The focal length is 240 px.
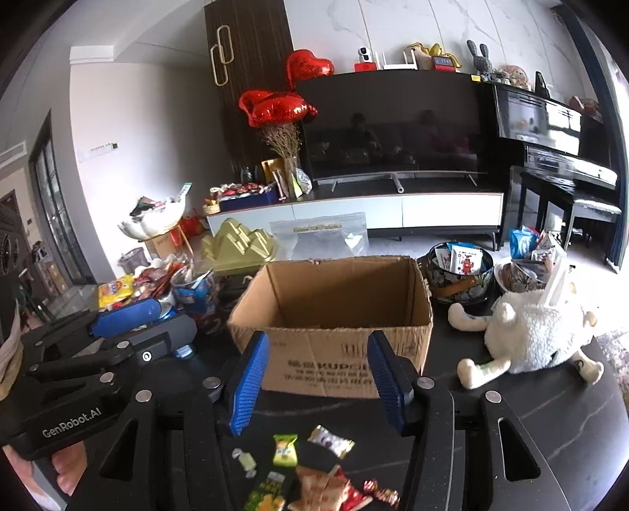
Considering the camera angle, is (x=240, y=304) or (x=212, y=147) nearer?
(x=240, y=304)

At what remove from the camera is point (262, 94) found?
48.40 inches

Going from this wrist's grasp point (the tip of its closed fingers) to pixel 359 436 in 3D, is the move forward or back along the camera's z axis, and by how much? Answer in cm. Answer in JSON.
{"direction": "forward", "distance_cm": 13.1}

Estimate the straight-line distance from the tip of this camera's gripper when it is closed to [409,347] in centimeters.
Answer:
14.4

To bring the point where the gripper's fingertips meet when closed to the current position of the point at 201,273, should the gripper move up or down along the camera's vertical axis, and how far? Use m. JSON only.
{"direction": "up", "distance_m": 0.029}

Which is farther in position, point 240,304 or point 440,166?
point 440,166

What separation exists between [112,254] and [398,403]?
2.46 m

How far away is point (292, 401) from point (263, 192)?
1306 millimetres

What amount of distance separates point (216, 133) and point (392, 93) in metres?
2.85

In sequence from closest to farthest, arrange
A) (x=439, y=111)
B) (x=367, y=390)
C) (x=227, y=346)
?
(x=367, y=390) → (x=227, y=346) → (x=439, y=111)

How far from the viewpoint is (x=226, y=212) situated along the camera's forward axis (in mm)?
1486

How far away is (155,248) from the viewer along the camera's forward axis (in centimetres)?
196.1

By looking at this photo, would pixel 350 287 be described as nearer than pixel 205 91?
Yes

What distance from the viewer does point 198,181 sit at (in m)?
2.75

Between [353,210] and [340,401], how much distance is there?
117.3cm

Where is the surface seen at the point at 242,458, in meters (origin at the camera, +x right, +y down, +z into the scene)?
(-0.101, 0.250, 0.238)

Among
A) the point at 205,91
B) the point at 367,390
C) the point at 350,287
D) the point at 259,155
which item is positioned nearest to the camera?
the point at 367,390

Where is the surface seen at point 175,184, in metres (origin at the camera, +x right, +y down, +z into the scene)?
(-1.683, -1.007, 2.362)

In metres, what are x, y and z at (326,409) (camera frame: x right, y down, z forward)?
(0.012, 0.198, 0.305)

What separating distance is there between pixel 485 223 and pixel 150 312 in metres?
1.59

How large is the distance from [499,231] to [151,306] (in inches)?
66.03

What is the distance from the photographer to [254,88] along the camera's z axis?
4.348 ft

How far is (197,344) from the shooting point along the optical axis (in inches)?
17.87

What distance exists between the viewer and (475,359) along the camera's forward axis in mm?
316

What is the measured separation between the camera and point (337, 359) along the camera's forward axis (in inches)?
10.07

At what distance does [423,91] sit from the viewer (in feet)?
3.59

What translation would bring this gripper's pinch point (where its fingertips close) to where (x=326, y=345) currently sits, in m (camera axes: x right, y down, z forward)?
(0.008, 0.042, 0.116)
